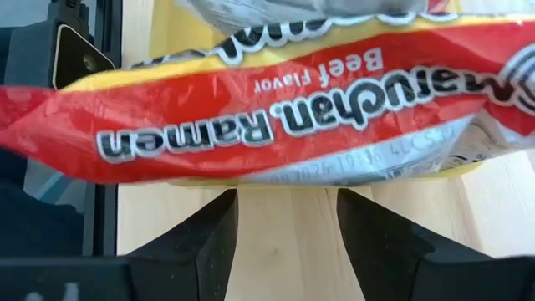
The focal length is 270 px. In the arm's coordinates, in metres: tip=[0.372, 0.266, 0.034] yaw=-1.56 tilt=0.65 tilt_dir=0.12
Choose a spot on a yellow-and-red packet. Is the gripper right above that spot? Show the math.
Yellow-and-red packet: at (359, 99)
Where the gripper would land: (292, 198)
Offset right in the image ~ 0.016 m
Offset up in the image ~ 0.018 m
Image right, in the arm's axes = (cos(yaw), sin(yaw)) = (cos(-1.56), sin(-1.56)) = (0.011, -1.000)
Image up, in the arm's axes = (-sin(yaw), cos(yaw)) = (1.000, 0.011)
Move = offset right * image right + offset up * image up = 0.016 * (0.011, -1.000) + 0.018 * (1.000, 0.011) = (0.018, -0.016) m
Goal = tip + move = (0.372, 0.266) + (0.018, -0.016) = (0.390, 0.250) m
Distance to move = sqrt(0.018**2 + (-0.016)**2) = 0.024 m
Lined up (within 0.02 m)? 0.024 >= 0.02, so no
